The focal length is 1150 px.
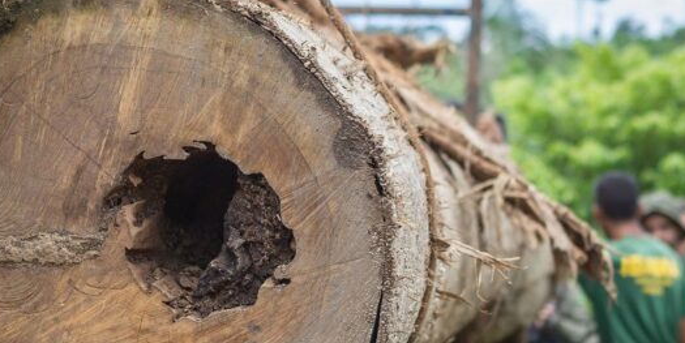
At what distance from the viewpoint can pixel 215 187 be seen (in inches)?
86.5

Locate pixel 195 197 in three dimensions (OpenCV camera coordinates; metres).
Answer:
(-0.28, 0.05, 2.20)

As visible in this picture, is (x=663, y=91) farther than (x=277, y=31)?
Yes

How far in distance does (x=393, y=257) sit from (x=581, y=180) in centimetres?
1282

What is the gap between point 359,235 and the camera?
73.9 inches

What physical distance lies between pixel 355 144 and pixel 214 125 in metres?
0.24

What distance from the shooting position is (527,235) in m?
3.21

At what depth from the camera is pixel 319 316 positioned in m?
1.89

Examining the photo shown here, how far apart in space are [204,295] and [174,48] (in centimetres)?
43

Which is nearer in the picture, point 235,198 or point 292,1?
point 235,198

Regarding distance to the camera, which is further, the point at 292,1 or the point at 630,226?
the point at 630,226

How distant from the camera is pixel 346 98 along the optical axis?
6.20ft

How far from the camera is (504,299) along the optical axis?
3.81 meters

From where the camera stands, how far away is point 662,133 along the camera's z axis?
14.3 meters

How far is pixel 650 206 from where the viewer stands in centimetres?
649

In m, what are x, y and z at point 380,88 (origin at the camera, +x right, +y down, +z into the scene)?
(0.07, -0.15, 2.09)

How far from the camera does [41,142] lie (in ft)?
6.49

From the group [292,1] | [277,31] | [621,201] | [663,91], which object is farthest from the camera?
[663,91]

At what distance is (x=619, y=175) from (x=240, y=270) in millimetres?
3931

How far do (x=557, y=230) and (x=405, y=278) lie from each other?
1408 millimetres

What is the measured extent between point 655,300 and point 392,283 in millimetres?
3919

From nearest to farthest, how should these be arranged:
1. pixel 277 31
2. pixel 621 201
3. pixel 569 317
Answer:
pixel 277 31 < pixel 621 201 < pixel 569 317

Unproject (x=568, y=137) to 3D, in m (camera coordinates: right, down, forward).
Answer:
(2.91, -0.44, 14.91)
